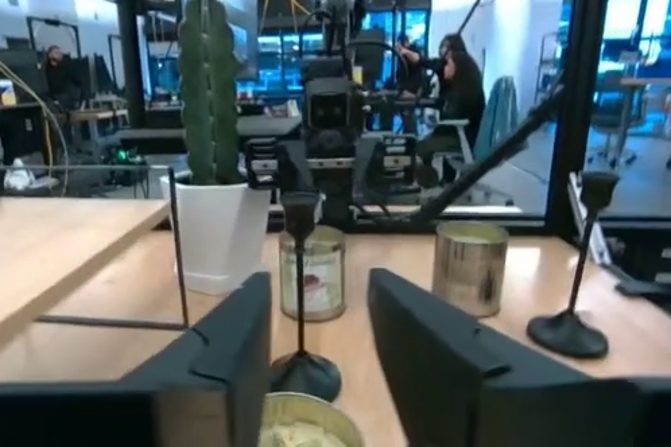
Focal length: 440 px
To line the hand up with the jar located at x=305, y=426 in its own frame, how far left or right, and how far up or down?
right by 0.6 centimeters, down by 13.9 centimeters

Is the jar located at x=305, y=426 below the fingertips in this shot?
yes

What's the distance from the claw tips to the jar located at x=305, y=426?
16.5 centimeters

